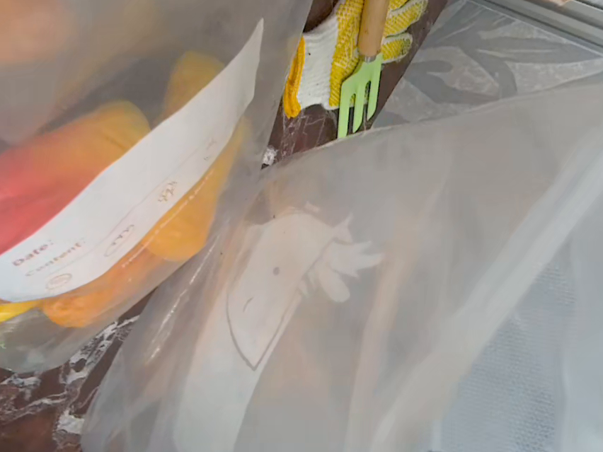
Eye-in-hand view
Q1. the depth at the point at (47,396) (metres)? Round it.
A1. 0.39

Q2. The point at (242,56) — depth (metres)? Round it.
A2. 0.19

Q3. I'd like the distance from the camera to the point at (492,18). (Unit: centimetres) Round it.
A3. 65

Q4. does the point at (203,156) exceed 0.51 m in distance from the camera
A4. No.

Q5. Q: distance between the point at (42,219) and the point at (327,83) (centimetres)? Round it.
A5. 35

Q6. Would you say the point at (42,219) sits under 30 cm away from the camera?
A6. Yes.

